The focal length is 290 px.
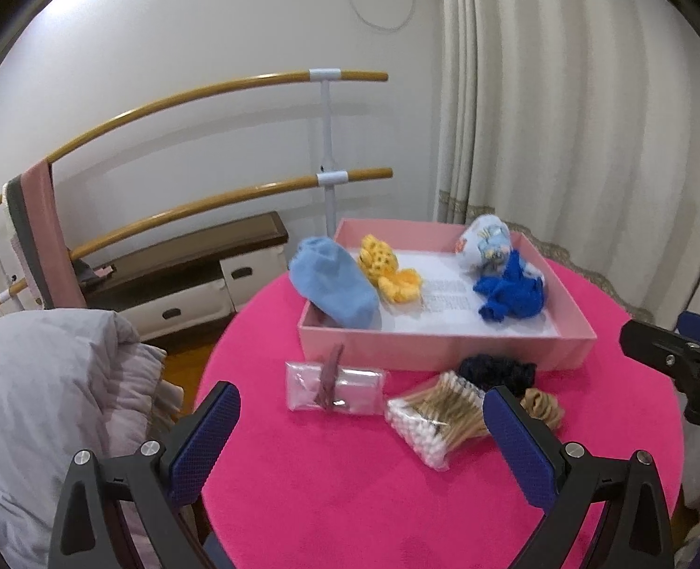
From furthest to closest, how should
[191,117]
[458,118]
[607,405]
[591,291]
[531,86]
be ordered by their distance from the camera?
[458,118] > [191,117] > [531,86] > [591,291] > [607,405]

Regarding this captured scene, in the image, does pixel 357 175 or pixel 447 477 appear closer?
pixel 447 477

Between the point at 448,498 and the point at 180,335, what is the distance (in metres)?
1.562

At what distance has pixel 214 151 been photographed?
52.55 inches

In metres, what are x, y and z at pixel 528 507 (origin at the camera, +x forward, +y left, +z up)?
(0.164, -0.152, -0.190)

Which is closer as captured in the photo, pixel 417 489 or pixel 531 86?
pixel 417 489

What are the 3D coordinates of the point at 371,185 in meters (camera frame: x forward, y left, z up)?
(1.789, -0.129, 0.625)

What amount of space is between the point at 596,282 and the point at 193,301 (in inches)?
72.91

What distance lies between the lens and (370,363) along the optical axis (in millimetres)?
307

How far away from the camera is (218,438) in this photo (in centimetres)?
8.8

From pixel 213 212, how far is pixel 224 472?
1.542m

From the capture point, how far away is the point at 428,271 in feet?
1.524

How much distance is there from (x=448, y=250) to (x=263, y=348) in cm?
34.3

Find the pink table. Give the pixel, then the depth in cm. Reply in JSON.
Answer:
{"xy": [339, 505], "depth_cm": 19.1}

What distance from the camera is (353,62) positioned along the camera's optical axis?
51.59 inches

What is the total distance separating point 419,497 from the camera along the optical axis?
0.192 m

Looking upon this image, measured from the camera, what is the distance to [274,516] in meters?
0.181

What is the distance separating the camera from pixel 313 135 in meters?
1.493
